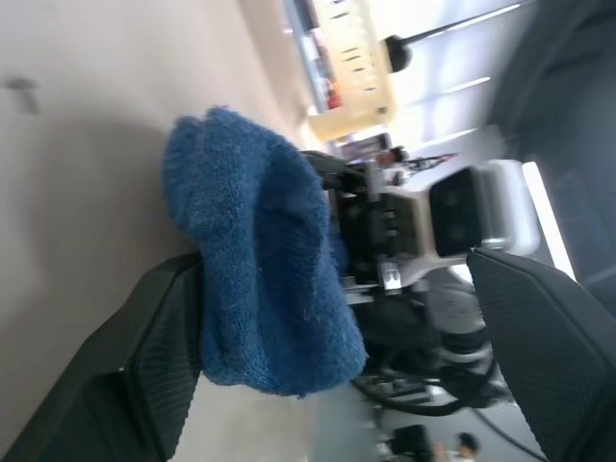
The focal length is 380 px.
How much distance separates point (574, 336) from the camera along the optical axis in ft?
0.202

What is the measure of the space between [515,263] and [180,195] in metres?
0.077

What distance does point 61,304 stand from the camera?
7.0 cm

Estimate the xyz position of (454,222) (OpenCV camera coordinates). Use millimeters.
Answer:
(68, -4, 176)

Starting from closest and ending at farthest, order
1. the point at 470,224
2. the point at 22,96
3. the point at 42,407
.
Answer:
the point at 42,407 → the point at 22,96 → the point at 470,224

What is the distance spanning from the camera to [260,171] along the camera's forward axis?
0.098 m

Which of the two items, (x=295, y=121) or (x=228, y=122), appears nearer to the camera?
(x=228, y=122)

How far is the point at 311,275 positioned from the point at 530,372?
0.172 ft

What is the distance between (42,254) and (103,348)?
2.5 cm

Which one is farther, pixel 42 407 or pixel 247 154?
pixel 247 154

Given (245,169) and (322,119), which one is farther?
(322,119)

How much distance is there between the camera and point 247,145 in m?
0.092

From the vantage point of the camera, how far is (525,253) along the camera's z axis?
0.168 m

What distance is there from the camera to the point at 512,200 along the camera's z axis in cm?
16.4

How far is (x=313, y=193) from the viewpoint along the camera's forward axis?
0.106m

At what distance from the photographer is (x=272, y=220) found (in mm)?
105

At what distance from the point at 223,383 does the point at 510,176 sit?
0.146m

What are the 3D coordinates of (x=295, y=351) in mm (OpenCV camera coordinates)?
(-3, 31, 99)

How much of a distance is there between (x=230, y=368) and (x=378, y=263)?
0.127 metres

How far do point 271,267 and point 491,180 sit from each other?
116mm

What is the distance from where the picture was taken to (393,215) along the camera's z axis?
0.197 metres

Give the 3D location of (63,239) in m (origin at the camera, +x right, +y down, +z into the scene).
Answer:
(-0.049, 0.002, 0.075)

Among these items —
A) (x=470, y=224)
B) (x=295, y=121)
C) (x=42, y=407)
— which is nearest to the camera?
(x=42, y=407)
